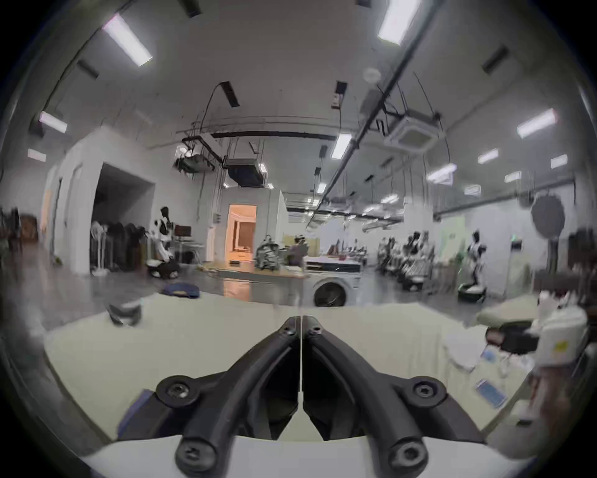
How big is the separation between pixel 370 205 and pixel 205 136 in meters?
7.601

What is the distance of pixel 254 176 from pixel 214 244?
304.2 cm

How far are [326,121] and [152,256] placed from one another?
6.988 metres

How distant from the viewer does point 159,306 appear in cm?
73.1

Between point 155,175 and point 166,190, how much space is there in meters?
0.660

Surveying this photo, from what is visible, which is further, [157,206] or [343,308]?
[157,206]

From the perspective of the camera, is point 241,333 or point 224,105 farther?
point 224,105

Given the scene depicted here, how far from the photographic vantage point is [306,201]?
8731 mm

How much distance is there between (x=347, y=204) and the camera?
8424 mm

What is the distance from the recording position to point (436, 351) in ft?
1.715

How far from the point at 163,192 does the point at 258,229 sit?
3.692 meters

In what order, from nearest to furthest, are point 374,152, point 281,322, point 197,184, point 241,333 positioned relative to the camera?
point 241,333, point 281,322, point 197,184, point 374,152

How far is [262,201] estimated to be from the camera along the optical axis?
6745 mm

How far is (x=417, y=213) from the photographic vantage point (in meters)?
6.123

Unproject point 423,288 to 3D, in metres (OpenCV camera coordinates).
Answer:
(3.561, 1.400, 4.118)

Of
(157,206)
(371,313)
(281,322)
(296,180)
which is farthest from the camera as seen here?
(296,180)

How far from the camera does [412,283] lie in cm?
386.5

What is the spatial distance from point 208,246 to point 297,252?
3.388m

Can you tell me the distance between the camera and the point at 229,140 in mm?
5838

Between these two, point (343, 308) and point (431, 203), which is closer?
point (343, 308)

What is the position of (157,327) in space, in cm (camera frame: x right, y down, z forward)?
(-60.9, 38.1, 54.1)

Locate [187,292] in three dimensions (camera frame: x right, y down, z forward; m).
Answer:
(-0.745, 0.354, 1.004)

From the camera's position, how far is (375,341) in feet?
2.307
